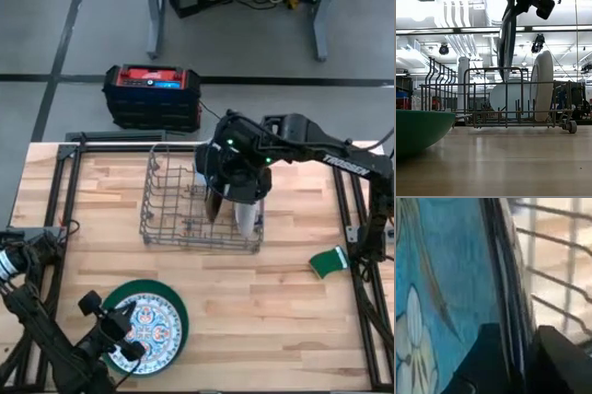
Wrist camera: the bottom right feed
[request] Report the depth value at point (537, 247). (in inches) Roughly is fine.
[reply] 20in.
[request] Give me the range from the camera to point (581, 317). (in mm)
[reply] Depth: 598mm.
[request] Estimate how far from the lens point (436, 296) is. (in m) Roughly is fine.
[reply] Estimated at 0.13m.
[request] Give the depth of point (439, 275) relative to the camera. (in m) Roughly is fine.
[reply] Looks like 0.13m.
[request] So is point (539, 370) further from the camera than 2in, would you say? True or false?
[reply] true
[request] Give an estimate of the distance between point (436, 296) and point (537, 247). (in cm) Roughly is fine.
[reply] They're about 38cm apart.
